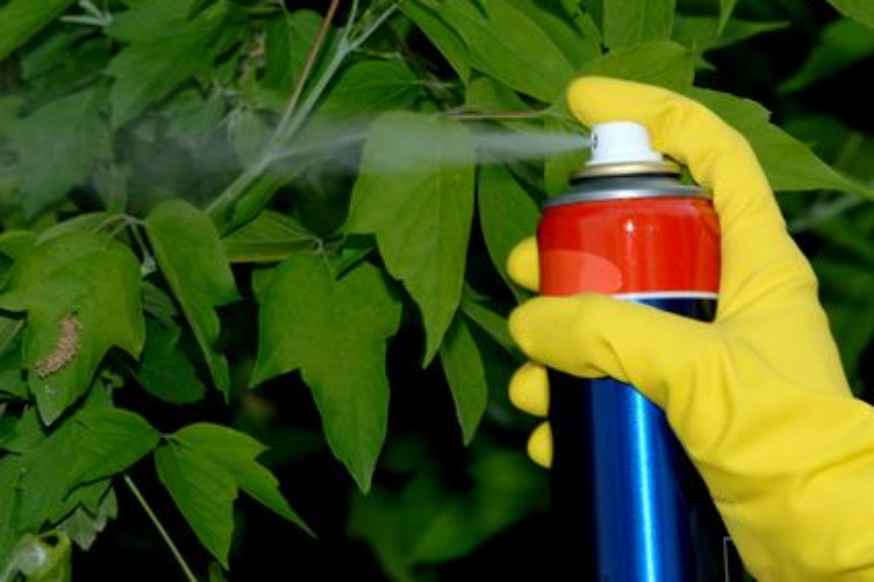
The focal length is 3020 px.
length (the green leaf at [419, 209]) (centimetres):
8.8
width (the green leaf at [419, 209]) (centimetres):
4.6
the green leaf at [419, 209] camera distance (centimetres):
109.3
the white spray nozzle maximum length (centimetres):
2.4
